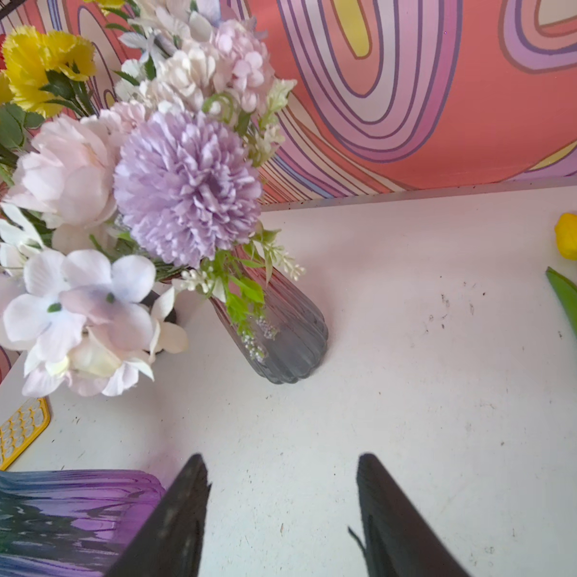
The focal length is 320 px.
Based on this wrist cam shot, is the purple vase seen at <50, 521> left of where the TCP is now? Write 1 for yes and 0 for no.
1
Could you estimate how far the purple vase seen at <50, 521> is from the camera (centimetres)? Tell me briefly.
About 27.3 cm from the camera.
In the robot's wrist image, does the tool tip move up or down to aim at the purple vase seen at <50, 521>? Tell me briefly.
Down, in its own frame.
